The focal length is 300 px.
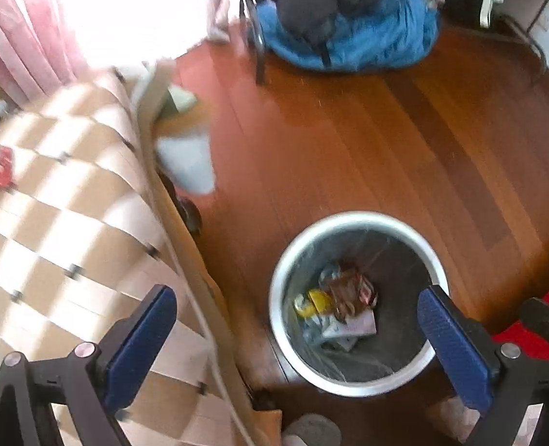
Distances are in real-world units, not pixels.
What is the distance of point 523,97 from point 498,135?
0.386 meters

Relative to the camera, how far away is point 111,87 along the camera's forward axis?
285 millimetres

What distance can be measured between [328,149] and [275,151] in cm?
14.1

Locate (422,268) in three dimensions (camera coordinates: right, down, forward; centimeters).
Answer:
(22.0, 7.2, 40.3)

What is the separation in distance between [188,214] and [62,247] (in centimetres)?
45.1

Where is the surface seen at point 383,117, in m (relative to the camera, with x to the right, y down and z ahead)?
(0.322, -0.311, 0.797)

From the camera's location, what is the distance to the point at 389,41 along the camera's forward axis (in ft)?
2.273

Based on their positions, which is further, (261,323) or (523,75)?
(523,75)

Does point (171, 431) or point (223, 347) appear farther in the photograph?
point (223, 347)

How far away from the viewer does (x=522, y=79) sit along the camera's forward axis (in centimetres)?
91.0

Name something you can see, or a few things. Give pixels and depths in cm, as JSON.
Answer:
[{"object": "checkered table", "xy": [51, 211], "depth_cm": 22.4}, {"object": "brown wrapper", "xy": [344, 294], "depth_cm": 51.9}, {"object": "round white-rimmed trash bin", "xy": [281, 274], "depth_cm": 37.6}, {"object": "yellow scrap", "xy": [317, 301], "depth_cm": 55.2}]

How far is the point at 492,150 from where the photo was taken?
76.9cm

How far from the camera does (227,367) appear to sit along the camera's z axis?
0.861 feet

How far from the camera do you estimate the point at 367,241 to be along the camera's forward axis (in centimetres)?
44.9

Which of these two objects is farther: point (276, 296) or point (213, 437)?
point (276, 296)

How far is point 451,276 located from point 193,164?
2.173 ft

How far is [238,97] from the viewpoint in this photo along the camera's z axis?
81.4 cm

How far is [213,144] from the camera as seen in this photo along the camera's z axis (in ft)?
2.495
